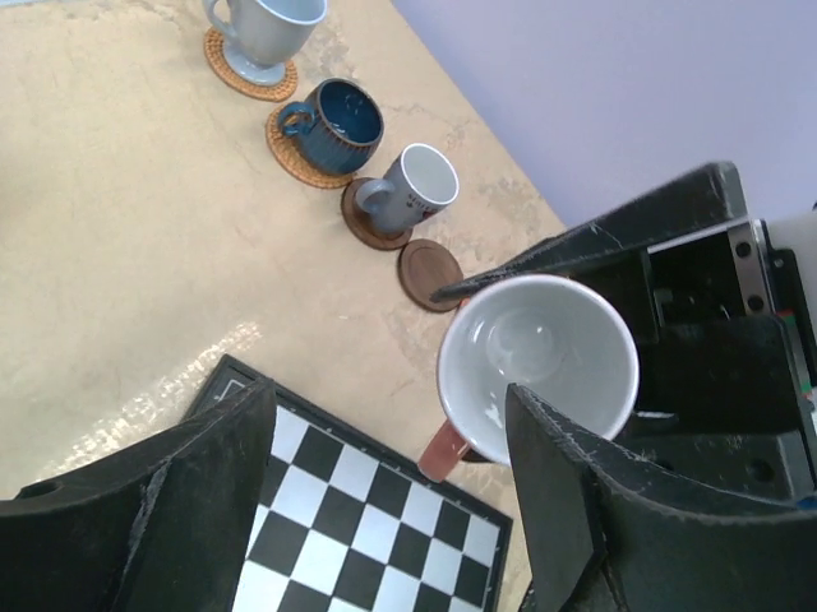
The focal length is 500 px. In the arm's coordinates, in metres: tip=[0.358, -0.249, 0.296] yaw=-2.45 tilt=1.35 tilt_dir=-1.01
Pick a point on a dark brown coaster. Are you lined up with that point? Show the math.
Dark brown coaster: pixel (427, 264)
Spot straight below the gripper: (198, 493)
Error right in the image ≈ 0.197 m
Error up in the image ≈ 0.258 m
Image right, in the arm's axes = (cos(yaw), sin(yaw)) = (cos(-2.45), sin(-2.45)) = (-0.770, -0.638)
Image up, in the arm's axes = (-sin(yaw), cos(yaw)) = (0.638, -0.770)
Move = error right × image right + error up × image up = 0.197 × (-0.770, -0.638) + 0.258 × (0.638, -0.770) = (0.013, -0.324) m
Target = tip + move = (0.358, -0.249) + (0.013, -0.324) = (0.371, -0.573) m
Distance to move = √(0.013² + (-0.324)²) = 0.324 m
Lined up (within 0.02 m)? 0.324 ≥ 0.02, so no
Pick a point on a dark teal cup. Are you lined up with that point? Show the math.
Dark teal cup: pixel (319, 134)
Spot straight below the gripper: (198, 493)
Error right in the image ≈ 0.037 m
Error up in the image ≈ 0.322 m
Image right, in the arm's axes = (cos(yaw), sin(yaw)) = (cos(-2.45), sin(-2.45)) = (-0.770, -0.638)
Image up, in the arm's axes = (-sin(yaw), cos(yaw)) = (0.638, -0.770)
Move = error right × image right + error up × image up = 0.037 × (-0.770, -0.638) + 0.322 × (0.638, -0.770) = (0.177, -0.272) m
Target = tip + move = (0.358, -0.249) + (0.177, -0.272) = (0.535, -0.521) m
Distance to move = √(0.177² + (-0.272)²) = 0.325 m
Lined up (within 0.02 m)? 0.325 ≥ 0.02, so no
